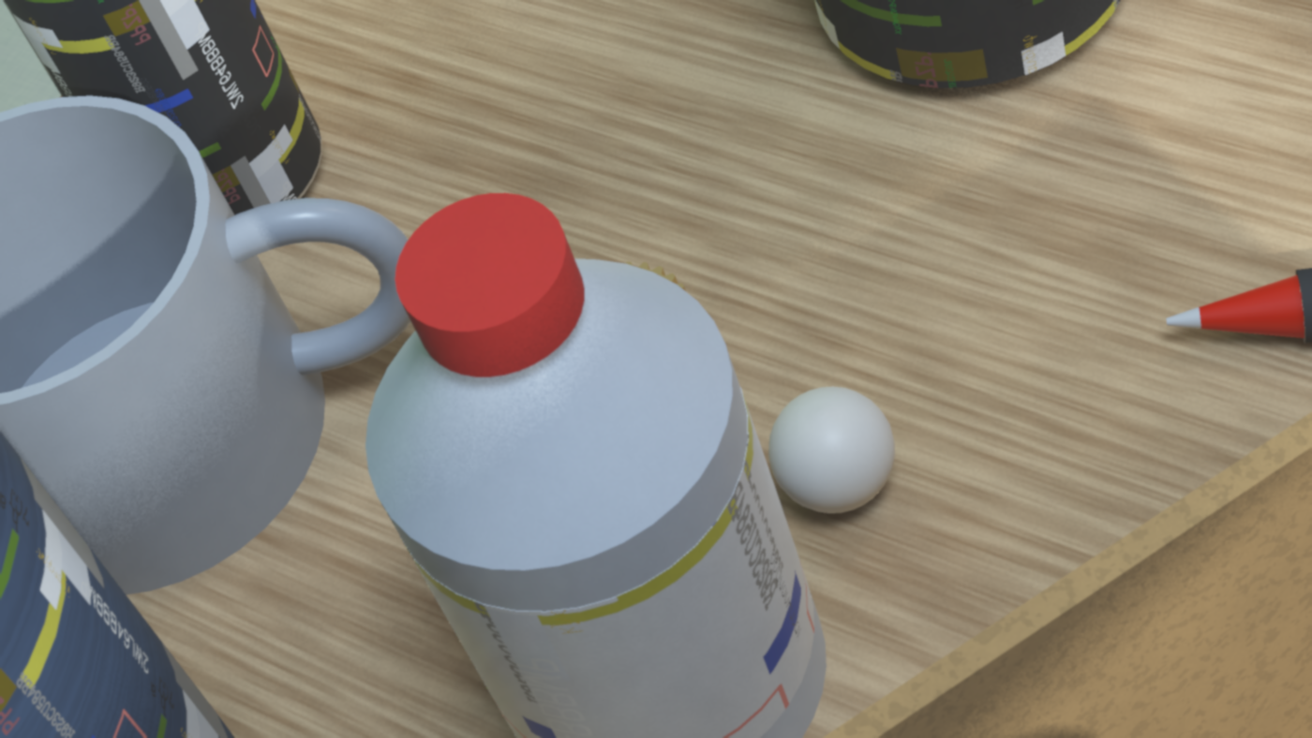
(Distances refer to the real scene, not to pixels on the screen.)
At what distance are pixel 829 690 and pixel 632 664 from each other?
72mm

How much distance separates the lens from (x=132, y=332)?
51.1 centimetres

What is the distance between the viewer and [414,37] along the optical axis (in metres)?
0.66

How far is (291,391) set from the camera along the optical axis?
0.57m

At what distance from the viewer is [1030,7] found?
0.57 m

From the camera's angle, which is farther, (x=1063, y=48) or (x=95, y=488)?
(x=1063, y=48)

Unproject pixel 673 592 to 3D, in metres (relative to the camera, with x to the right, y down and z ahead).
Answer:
(0.003, 0.040, 0.441)

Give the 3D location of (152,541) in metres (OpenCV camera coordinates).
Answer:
(-0.114, 0.039, 0.553)

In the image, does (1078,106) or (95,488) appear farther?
(1078,106)

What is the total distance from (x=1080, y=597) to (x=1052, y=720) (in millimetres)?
30

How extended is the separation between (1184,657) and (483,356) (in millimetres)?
127

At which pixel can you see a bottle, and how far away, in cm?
(588, 490), 42.1 cm

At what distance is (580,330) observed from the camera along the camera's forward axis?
419 millimetres

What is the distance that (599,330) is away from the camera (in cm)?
42.2

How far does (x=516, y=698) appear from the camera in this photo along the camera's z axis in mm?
472

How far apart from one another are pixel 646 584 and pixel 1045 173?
0.19m

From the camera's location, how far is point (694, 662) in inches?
18.07

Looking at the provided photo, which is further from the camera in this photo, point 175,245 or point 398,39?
point 398,39
